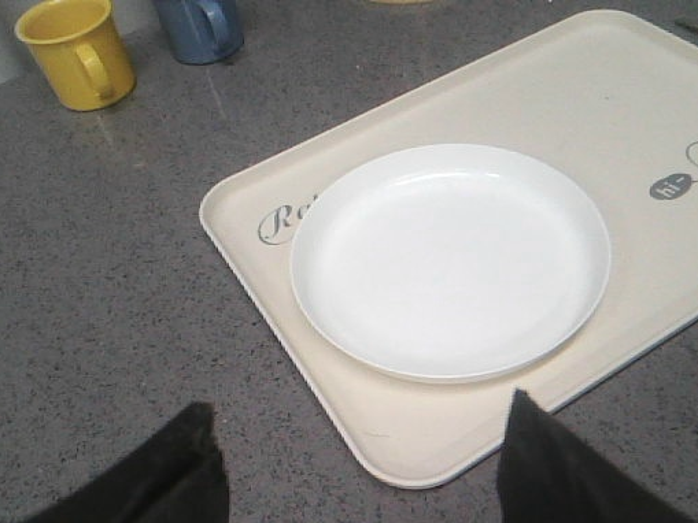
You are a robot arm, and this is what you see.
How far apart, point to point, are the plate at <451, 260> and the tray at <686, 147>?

Best guess: 18.3 centimetres.

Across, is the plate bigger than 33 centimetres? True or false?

False

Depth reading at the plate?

Looks like 40.6 centimetres.

